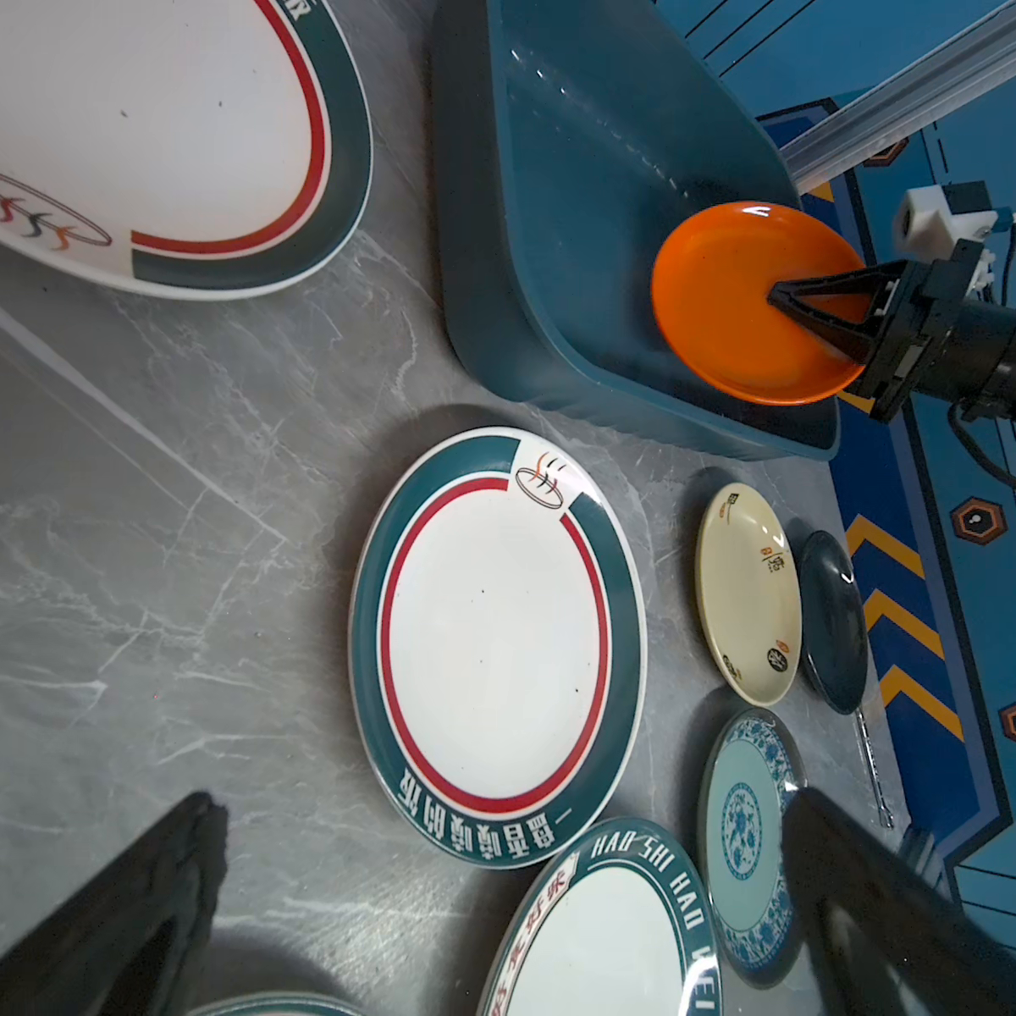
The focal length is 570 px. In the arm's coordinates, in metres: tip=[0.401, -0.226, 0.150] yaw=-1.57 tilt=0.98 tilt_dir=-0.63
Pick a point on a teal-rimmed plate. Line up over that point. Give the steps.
Teal-rimmed plate: at (494, 601)
Spot straight below the gripper: (231, 750)
Offset right in the image: about 0.113 m
Offset up in the image: about 0.054 m
Image right, in the arm's axes = (cos(yaw), sin(yaw)) = (cos(-1.57), sin(-1.57)) = (0.001, -1.000)
Image up, in the arm's axes = (-sin(yaw), cos(yaw)) = (1.000, 0.001)
Move = offset right * image right + offset up * image up = 0.113 * (0.001, -1.000) + 0.054 * (1.000, 0.001) = (0.054, -0.113) m
Target = tip + move = (0.401, -0.226) + (0.054, -0.113) = (0.455, -0.339) m
Length of the move = sqrt(0.054^2 + (-0.113)^2) = 0.125 m
Lined up to begin with (within 0.02 m)? 0.125 >= 0.02, so no
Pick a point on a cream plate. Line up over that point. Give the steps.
Cream plate: at (748, 590)
Spot straight below the gripper: (231, 750)
Offset right in the image: about 0.379 m
Offset up in the image: about 0.079 m
Image right, in the arm's axes = (cos(yaw), sin(yaw)) = (cos(-1.57), sin(-1.57)) = (0.001, -1.000)
Image up, in the arm's axes = (-sin(yaw), cos(yaw)) = (1.000, 0.001)
Move = offset right * image right + offset up * image up = 0.379 * (0.001, -1.000) + 0.079 * (1.000, 0.001) = (0.079, -0.379) m
Target = tip + move = (0.401, -0.226) + (0.079, -0.379) = (0.480, -0.605) m
Length of the move = sqrt(0.079^2 + (-0.379)^2) = 0.387 m
Lined up to begin with (within 0.02 m)? 0.387 >= 0.02, so no
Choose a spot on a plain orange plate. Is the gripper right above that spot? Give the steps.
Plain orange plate: at (748, 245)
Spot straight below the gripper: (231, 750)
Offset right in the image: about 0.290 m
Offset up in the image: about 0.294 m
Image right, in the arm's axes = (cos(yaw), sin(yaw)) = (cos(-1.57), sin(-1.57)) = (0.001, -1.000)
Image up, in the arm's axes = (-sin(yaw), cos(yaw)) = (1.000, 0.001)
Move = offset right * image right + offset up * image up = 0.290 * (0.001, -1.000) + 0.294 * (1.000, 0.001) = (0.294, -0.290) m
Target = tip + move = (0.401, -0.226) + (0.294, -0.290) = (0.695, -0.516) m
Length of the move = sqrt(0.294^2 + (-0.290)^2) = 0.413 m
Lined up (within 0.02 m)? 0.413 >= 0.02, so no
